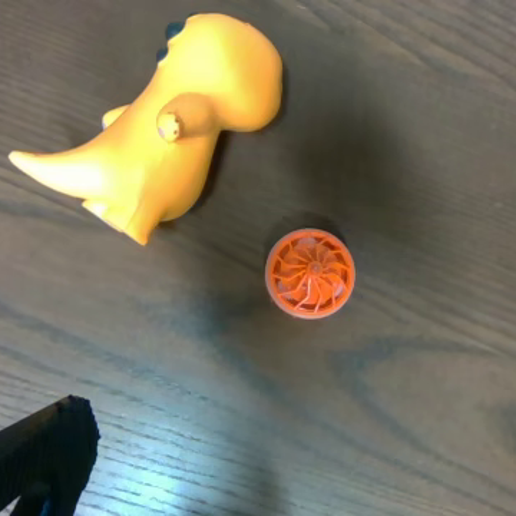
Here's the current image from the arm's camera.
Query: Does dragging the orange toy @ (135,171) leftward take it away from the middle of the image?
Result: Yes.
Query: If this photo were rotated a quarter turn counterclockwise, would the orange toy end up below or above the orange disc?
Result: Below.
